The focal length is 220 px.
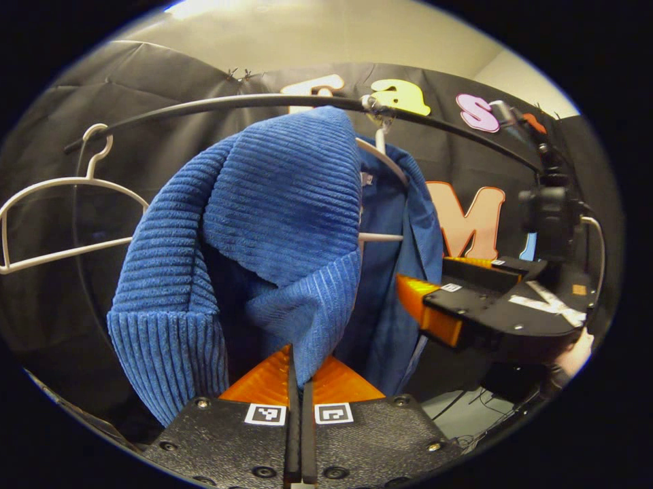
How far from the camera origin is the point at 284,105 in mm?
176

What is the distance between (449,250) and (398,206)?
17.06 inches

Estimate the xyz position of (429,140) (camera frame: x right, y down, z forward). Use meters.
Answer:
(0.345, -0.377, 0.575)

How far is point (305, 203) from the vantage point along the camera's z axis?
3.71 inches

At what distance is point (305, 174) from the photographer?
0.093 meters

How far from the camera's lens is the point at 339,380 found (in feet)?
0.281

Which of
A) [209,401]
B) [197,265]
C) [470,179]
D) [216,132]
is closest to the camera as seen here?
[209,401]

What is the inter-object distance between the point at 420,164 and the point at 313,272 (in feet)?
2.121

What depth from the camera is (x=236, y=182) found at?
82 millimetres

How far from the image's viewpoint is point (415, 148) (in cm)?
59.1

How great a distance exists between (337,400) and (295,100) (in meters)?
0.265

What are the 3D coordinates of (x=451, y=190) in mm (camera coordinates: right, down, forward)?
(368, -176, 539)

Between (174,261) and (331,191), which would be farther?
(331,191)

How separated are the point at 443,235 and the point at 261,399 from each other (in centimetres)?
64.6

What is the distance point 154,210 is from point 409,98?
2.868 ft

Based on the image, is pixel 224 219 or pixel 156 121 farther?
pixel 156 121

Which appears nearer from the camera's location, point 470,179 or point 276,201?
point 276,201

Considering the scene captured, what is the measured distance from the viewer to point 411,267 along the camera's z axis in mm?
242

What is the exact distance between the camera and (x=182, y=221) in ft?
0.241

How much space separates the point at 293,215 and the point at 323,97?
0.594ft

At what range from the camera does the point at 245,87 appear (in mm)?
779

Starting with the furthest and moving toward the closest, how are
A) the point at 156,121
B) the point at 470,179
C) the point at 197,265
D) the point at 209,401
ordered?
the point at 470,179 > the point at 156,121 > the point at 197,265 > the point at 209,401

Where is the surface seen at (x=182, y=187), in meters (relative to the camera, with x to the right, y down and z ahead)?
(-0.058, -0.027, 0.073)
